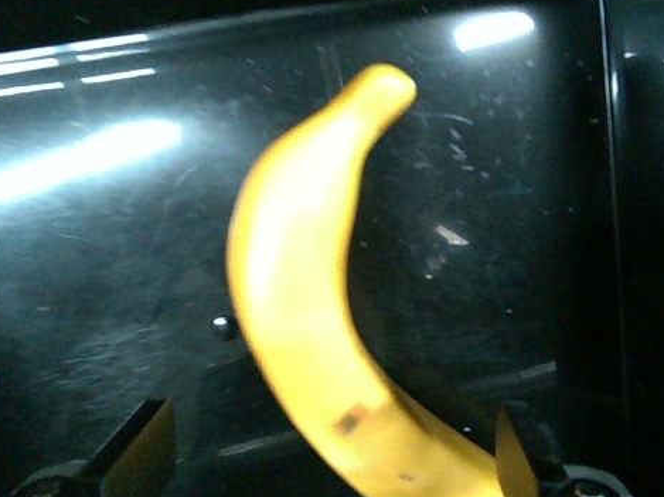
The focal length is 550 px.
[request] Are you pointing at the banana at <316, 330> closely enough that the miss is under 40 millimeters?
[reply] yes
